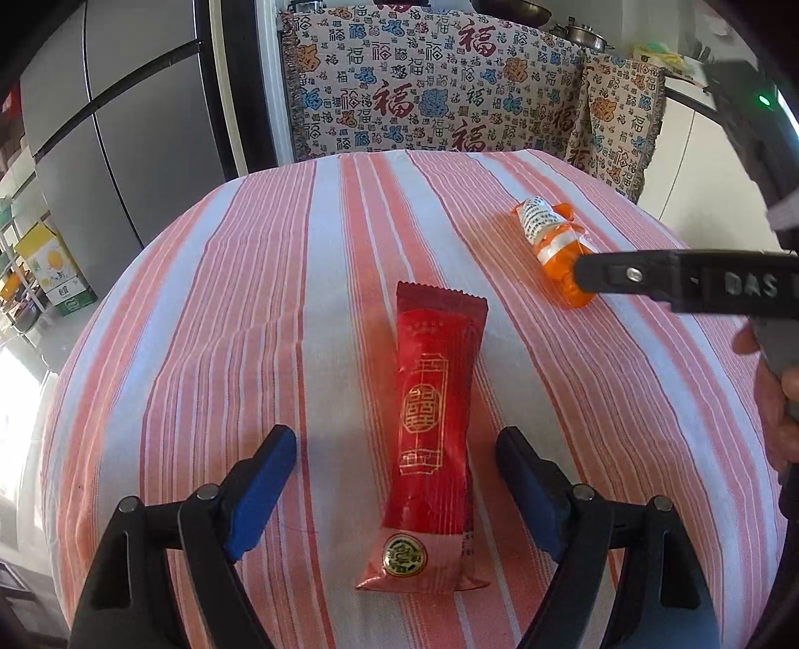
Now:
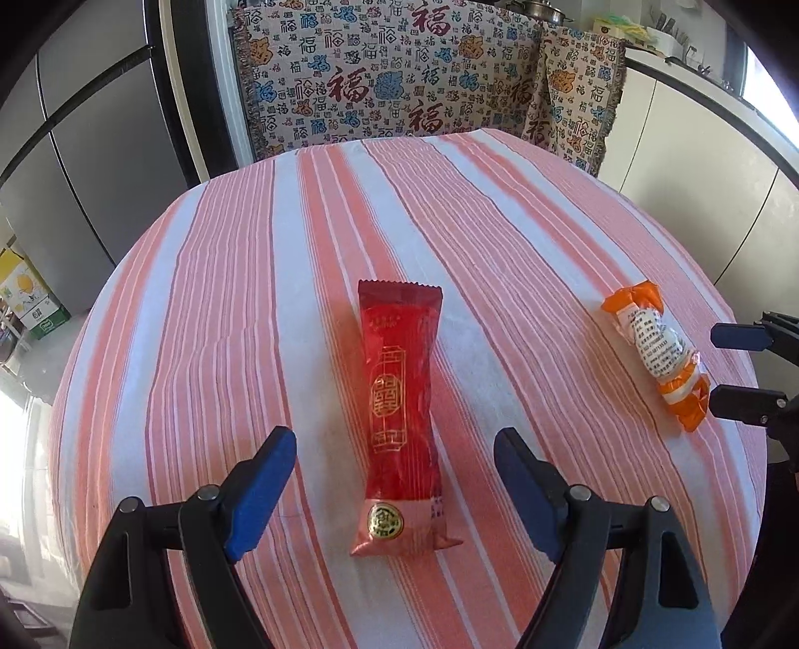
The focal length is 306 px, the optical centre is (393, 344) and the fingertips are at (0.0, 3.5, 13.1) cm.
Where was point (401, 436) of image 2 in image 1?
[435, 457]
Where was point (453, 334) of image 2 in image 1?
[495, 352]
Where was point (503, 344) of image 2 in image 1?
[548, 367]
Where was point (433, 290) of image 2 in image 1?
[478, 301]
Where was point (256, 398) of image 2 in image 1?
[270, 397]
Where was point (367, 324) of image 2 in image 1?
[404, 328]
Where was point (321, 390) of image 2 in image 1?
[343, 396]
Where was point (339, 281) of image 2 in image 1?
[375, 284]
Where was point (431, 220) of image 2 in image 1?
[476, 233]
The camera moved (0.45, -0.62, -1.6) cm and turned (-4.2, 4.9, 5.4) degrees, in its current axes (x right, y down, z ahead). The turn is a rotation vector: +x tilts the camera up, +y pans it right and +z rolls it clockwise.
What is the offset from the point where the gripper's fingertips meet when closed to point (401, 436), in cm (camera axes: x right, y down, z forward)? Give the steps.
Same point in image 1: (435, 457)
Lens distortion: too large to triangulate
Depth by eye ≈ 11.3 cm
Right of the camera = (x − centre x) × depth ÷ focal length = (401 − 393) × 11.3 ÷ 306 = 0.3 cm
Down from the camera = (y − centre y) × depth ÷ focal length = (436 − 344) × 11.3 ÷ 306 = 3.4 cm
Offset = (right, down, depth) − fingertips = (0.3, 3.4, 11.3) − (0.0, 3.5, 13.1) = (0.3, -0.1, -1.8) cm
Would closing now pinch that exact spot? yes
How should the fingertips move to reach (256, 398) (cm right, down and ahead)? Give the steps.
Same point in image 1: (270, 397)
Lens distortion: too large to triangulate
Depth by eye ≈ 14.0 cm
Right of the camera ≈ -6.8 cm
Down from the camera ≈ 2.7 cm
Offset = (right, down, depth) − fingertips = (-6.8, 2.7, 14.0) − (0.0, 3.5, 13.1) = (-6.8, -0.8, 0.9) cm
Would closing now pinch that exact spot? no
